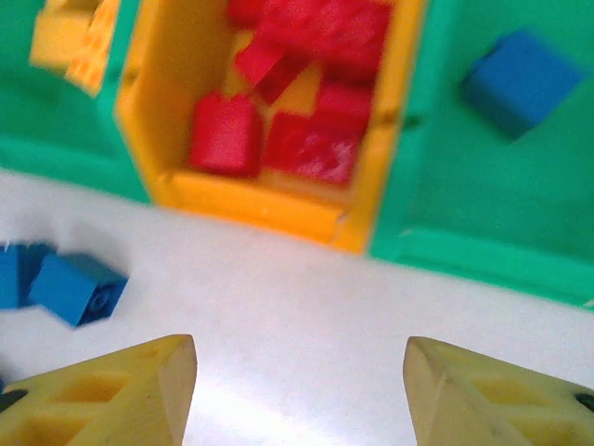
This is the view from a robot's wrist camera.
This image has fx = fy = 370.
A curtain drawn across the picture starting from the left side would cover which first, the blue brick seen at 21,259 or the blue lego seen at 516,85?
Answer:
the blue brick
An arrow drawn on the photo from the blue lego seen at 516,85 to the blue brick seen at 21,259 points which way horizontally, right or left?
Answer:
left
